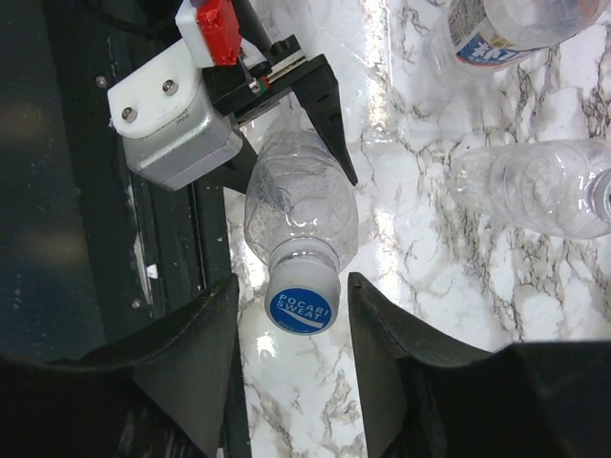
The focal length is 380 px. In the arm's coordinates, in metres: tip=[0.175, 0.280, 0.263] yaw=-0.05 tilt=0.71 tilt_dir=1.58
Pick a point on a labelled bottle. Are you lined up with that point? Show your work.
Labelled bottle: pixel (480, 37)
Going straight down, the gripper lands at: (292, 280)
Error right in the image ≈ 0.115 m
Error up in the image ≈ 0.127 m
Image right, in the arm's axes = (cos(yaw), sin(yaw)) = (cos(-0.05), sin(-0.05)) = (0.999, -0.050)
Image up, in the arm's axes = (-sin(yaw), cos(yaw)) = (0.050, 0.999)
Move = error right · image right + error up · image up = 0.115 · (0.999, -0.050) + 0.127 · (0.050, 0.999) = (0.121, 0.121) m
Target = tip + move = (0.175, 0.280) + (0.121, 0.121) = (0.296, 0.401) m
Length of the move = √(0.121² + 0.121²) = 0.171 m
Lined up (within 0.02 m)? 0.171 ≥ 0.02, so no
